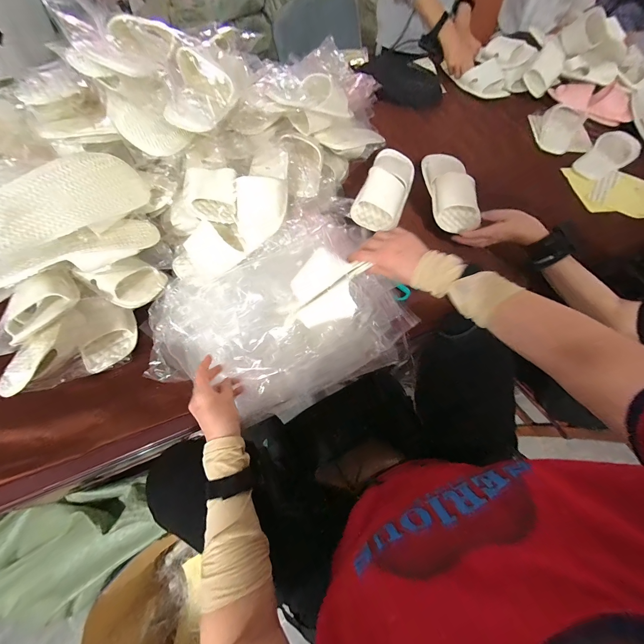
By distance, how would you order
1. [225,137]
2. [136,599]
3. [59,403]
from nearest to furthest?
[59,403] < [225,137] < [136,599]

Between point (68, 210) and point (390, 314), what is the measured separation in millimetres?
608

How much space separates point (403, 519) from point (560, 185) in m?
0.955

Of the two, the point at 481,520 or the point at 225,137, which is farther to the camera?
the point at 225,137

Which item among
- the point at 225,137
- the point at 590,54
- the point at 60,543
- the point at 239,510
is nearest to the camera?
the point at 239,510

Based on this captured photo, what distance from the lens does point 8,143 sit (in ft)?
1.768

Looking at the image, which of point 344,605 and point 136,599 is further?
point 136,599

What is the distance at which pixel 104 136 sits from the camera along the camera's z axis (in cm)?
54.1

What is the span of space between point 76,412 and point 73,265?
10.44 inches

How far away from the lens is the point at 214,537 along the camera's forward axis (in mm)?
323

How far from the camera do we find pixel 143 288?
535 millimetres

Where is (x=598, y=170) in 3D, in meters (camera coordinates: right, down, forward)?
(0.781, -0.429, 0.783)

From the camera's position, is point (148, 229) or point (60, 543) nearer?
point (148, 229)

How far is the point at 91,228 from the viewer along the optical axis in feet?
1.637

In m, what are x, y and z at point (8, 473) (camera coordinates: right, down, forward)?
(-0.525, 0.253, 0.464)

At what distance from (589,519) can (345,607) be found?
19.8 cm

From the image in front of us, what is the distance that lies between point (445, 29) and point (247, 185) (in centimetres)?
94.7

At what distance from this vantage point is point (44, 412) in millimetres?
497

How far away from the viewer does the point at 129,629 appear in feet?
2.436

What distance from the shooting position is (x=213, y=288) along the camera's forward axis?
0.510 metres

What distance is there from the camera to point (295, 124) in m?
0.680

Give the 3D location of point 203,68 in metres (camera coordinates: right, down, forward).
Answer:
(-0.227, -0.483, 0.528)

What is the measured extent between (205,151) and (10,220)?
36.2 cm
